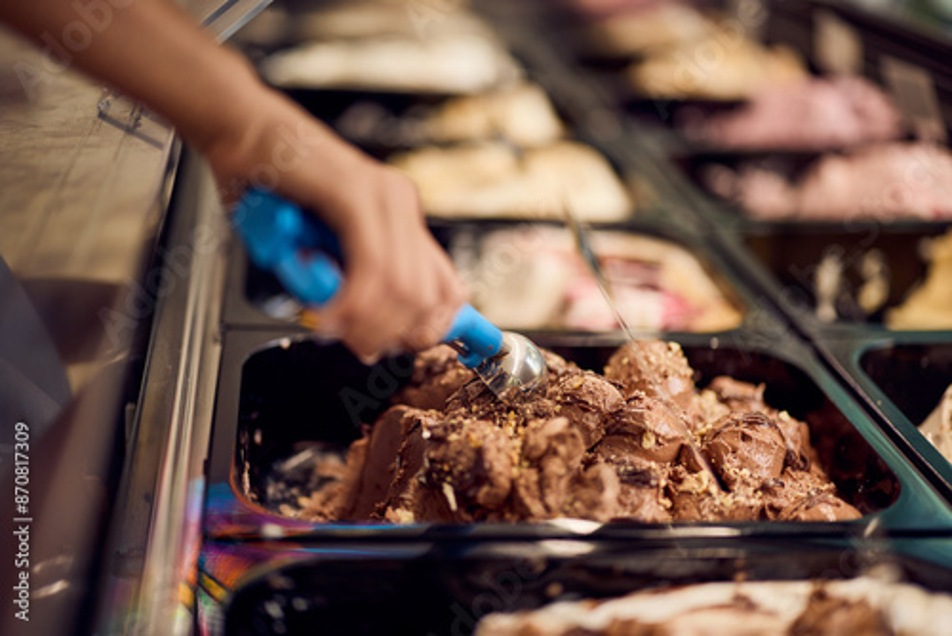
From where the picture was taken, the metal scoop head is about 65.9 cm away.
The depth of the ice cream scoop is 50.0 cm.
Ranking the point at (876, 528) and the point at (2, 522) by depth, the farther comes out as the point at (876, 528).
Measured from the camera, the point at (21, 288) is 60.0 cm away.
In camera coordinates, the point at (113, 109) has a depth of 65.7 cm.
